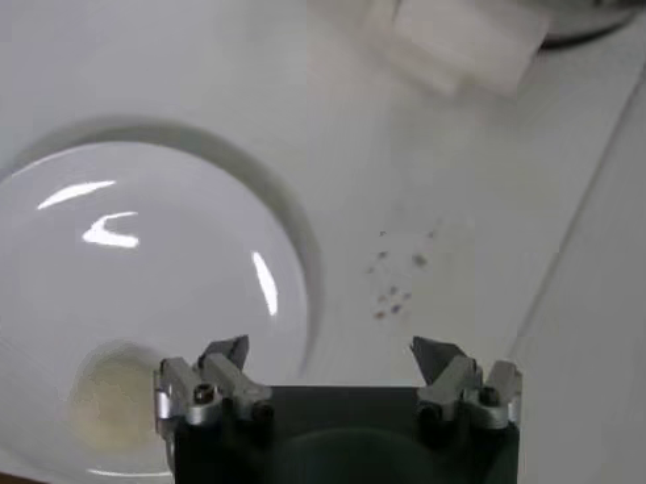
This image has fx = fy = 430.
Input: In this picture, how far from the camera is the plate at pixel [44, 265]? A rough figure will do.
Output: I'd estimate 38 cm.
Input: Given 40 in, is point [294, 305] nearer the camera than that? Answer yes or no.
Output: Yes
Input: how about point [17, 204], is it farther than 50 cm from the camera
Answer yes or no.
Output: No
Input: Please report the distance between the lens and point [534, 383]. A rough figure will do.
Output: I'd say 50 cm.
